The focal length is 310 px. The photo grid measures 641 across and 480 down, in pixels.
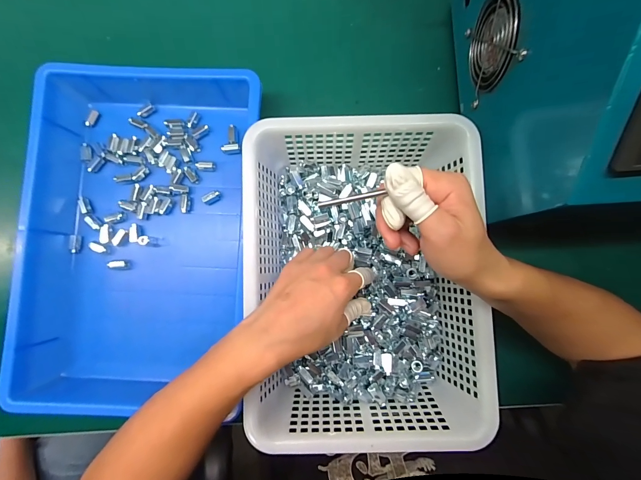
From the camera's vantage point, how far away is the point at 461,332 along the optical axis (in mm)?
321

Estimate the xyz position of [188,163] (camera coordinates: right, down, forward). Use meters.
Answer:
(-0.163, -0.095, 0.386)

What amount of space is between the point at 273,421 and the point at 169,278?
0.673 ft

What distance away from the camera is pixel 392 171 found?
213 mm

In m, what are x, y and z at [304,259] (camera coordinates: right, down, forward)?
(-0.016, 0.019, 0.305)

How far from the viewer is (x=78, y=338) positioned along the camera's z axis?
0.376 metres

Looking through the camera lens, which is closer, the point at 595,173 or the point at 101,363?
the point at 595,173

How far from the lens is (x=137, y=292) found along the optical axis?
0.381m

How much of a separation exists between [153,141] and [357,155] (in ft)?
0.829

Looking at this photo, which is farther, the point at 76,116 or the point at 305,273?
the point at 76,116

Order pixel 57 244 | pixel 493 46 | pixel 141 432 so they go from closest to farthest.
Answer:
pixel 141 432
pixel 493 46
pixel 57 244

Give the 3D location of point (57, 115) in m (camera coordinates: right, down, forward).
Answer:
(-0.301, -0.143, 0.356)

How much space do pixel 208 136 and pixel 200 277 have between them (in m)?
0.176

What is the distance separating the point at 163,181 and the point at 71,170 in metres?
0.110

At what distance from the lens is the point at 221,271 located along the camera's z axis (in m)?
0.381

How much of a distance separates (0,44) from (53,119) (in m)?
0.222

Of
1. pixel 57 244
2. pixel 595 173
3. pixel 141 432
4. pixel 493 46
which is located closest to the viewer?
pixel 595 173

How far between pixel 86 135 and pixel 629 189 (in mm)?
547

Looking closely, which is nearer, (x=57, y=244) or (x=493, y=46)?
(x=493, y=46)

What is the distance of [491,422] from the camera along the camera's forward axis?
0.285 m

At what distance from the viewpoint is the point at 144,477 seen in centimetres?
24.1

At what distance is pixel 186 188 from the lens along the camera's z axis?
0.380 metres

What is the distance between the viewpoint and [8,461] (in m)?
0.504
